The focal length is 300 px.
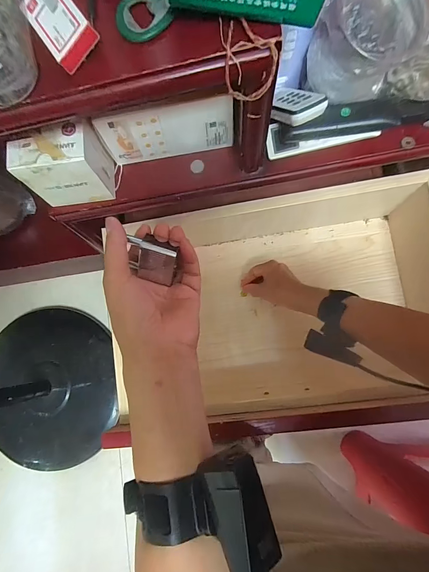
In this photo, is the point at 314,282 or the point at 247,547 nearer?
the point at 247,547

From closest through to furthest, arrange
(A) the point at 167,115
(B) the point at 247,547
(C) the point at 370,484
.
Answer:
(B) the point at 247,547 → (A) the point at 167,115 → (C) the point at 370,484

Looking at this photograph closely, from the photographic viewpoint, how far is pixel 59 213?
432mm

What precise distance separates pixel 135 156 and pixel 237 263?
0.269 m

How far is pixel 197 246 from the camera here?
0.616m

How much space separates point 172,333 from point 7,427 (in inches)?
28.81

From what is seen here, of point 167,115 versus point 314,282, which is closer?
point 167,115

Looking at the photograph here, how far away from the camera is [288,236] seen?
611 millimetres

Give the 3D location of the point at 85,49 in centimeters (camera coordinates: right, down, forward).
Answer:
(-10.7, -19.0, 26.0)

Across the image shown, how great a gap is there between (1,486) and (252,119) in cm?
94.6

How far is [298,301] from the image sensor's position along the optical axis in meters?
0.445

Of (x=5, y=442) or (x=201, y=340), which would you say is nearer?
(x=201, y=340)

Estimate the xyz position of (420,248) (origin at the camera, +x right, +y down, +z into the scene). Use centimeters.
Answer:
(32.6, -5.4, 51.8)

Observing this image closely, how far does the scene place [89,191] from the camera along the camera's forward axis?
0.400 m

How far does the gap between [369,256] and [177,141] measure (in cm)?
39.9

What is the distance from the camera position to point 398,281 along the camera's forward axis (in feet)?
1.896

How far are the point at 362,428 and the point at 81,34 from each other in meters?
0.770

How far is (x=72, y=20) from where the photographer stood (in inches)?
9.85

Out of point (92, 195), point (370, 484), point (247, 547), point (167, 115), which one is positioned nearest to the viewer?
point (247, 547)

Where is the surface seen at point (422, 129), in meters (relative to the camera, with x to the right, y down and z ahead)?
(0.256, -0.190, 0.419)

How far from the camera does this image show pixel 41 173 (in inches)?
13.90

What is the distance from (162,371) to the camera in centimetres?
20.3

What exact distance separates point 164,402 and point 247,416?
0.762ft
